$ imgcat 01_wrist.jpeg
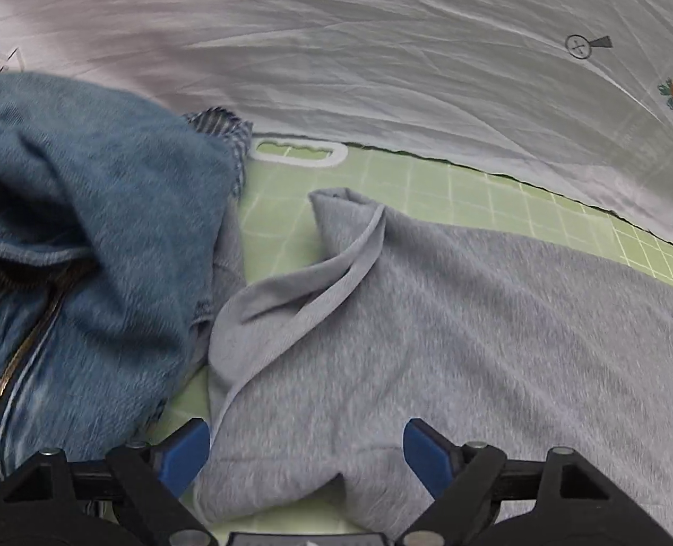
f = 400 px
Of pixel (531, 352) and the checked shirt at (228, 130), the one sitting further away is the checked shirt at (228, 130).
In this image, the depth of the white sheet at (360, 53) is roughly 35 centimetres.
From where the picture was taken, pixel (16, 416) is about 9 centimetres away.
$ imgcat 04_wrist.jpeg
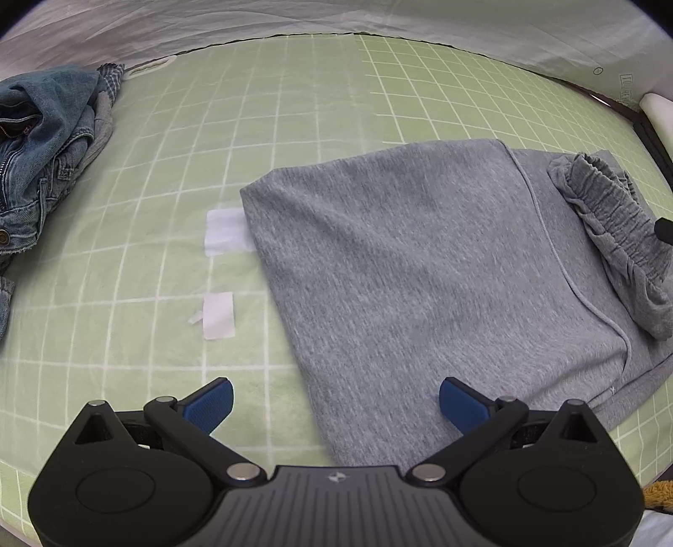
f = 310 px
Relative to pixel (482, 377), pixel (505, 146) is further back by 6 centimetres.
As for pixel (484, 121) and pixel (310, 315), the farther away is pixel (484, 121).
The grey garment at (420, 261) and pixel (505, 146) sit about 16 centimetres from each other.
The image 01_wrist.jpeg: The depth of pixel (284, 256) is 26 centimetres.
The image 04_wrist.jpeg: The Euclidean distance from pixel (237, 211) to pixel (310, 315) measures 10 centimetres.
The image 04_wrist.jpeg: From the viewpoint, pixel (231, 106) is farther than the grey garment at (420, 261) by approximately 8 centimetres.
